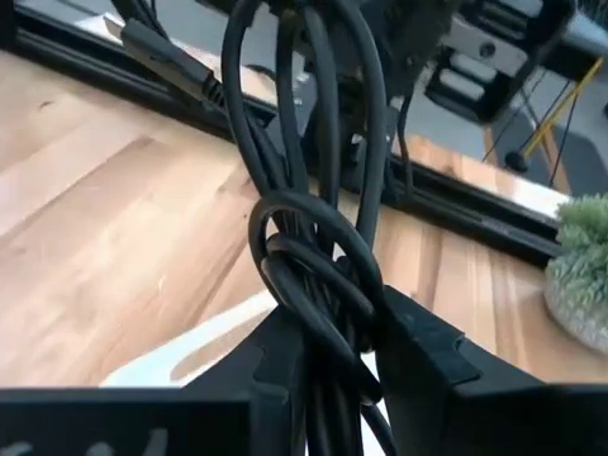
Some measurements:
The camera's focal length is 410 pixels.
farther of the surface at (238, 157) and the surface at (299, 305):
the surface at (238, 157)
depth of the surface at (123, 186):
32.7 cm
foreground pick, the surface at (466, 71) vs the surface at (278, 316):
the surface at (278, 316)
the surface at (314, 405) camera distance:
8.7 cm
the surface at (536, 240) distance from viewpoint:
40.6 cm
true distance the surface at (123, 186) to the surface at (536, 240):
38.6 cm
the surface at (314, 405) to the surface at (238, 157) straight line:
33.8 cm
